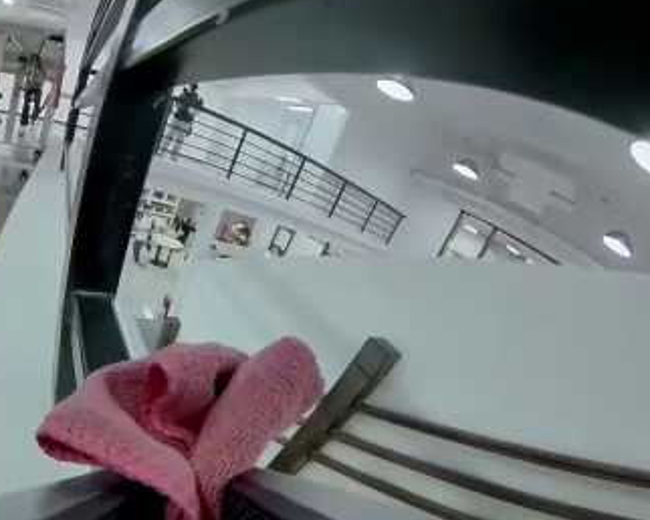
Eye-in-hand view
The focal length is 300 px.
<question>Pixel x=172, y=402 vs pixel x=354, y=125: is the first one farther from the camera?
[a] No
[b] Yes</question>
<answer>a</answer>
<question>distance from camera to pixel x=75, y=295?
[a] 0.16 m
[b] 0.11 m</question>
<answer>a</answer>
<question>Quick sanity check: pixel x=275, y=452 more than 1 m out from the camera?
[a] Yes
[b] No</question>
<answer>a</answer>
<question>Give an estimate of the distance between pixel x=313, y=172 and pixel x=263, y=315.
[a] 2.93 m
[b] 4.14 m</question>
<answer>b</answer>
